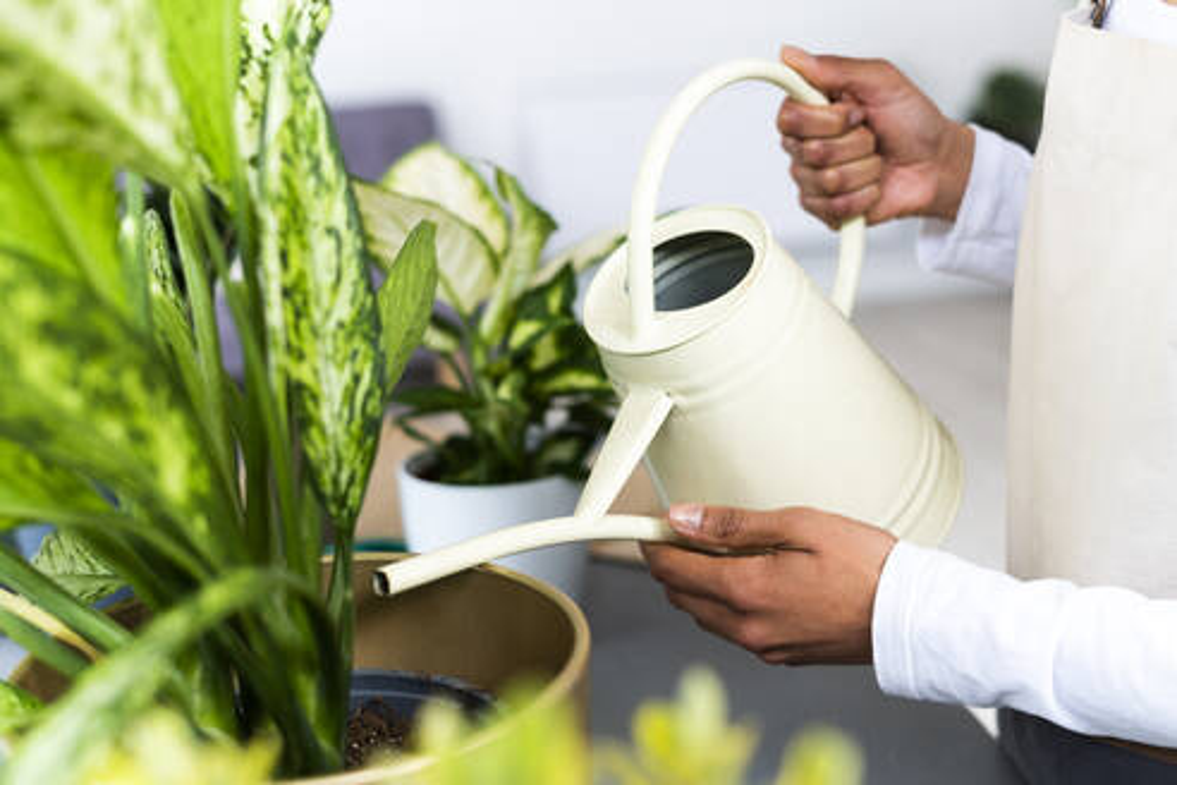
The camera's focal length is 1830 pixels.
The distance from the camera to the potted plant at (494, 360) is 1.43 meters.
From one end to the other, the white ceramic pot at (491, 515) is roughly 0.14 meters.
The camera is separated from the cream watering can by 1.10 meters.
